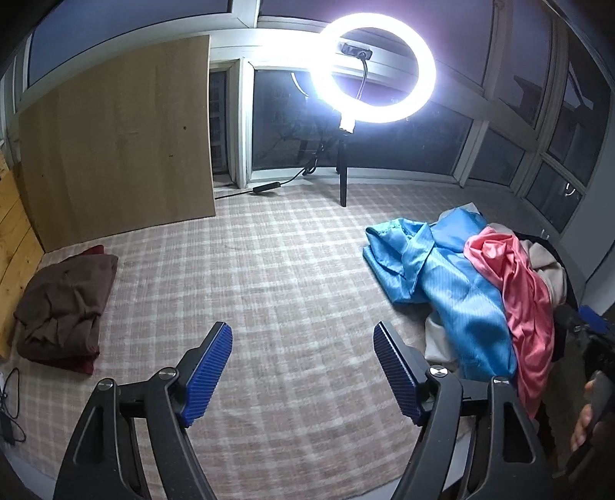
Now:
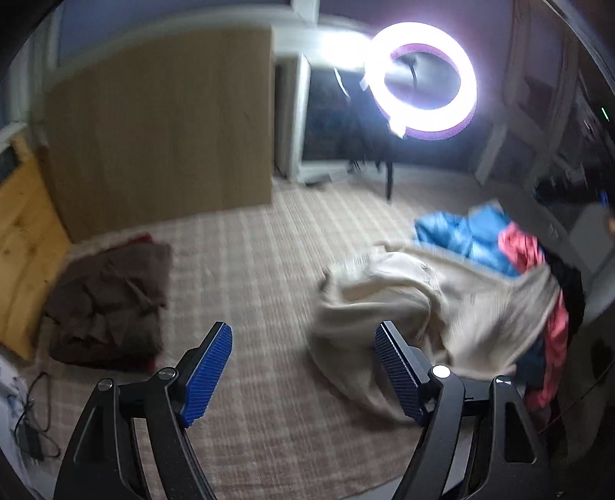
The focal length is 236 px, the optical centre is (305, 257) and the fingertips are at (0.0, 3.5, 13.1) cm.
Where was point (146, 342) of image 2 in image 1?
[81, 345]
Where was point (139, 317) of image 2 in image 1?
[78, 323]
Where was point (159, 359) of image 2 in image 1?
[96, 362]
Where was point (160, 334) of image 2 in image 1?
[98, 338]
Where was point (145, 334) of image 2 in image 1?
[81, 338]
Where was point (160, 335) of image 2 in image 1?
[98, 340]
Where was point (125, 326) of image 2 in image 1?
[69, 330]
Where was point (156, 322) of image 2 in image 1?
[91, 328]
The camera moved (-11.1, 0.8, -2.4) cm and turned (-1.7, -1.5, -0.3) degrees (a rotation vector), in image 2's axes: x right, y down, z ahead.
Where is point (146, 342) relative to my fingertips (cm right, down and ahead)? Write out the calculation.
Same point in image 1: (81, 345)
Lens distortion: too large to triangulate
Estimated depth ≈ 23.5 cm
Right of the camera ≈ -20.2 cm
Down from the camera ≈ 10.7 cm
From the fingertips = (right, down, depth) − fingertips = (-20.2, 10.7, 23.5) − (0.0, 3.5, 13.1) = (-20.2, 7.2, 10.4) cm
Between the fingers? no
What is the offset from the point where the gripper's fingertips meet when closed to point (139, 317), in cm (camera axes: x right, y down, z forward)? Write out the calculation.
Same point in image 1: (78, 323)
Lens distortion: too large to triangulate
Estimated depth ≈ 25.3 cm
Right of the camera ≈ -22.3 cm
Down from the camera ≈ 8.0 cm
From the fingertips = (right, down, depth) − fingertips = (-22.3, 8.0, 25.3) − (0.0, 3.5, 13.1) = (-22.3, 4.5, 12.2) cm
Between the fingers? no
